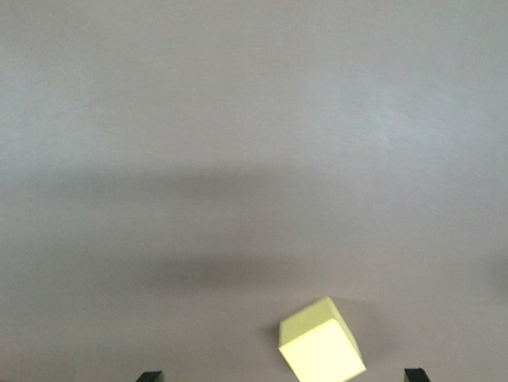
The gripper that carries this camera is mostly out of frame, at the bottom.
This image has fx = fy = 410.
The fingertips would draw level with the block at (317,343) after a forward move of 204 mm.
The left/right displacement of the block at (317,343) relative to the tool tip is 18 mm right.
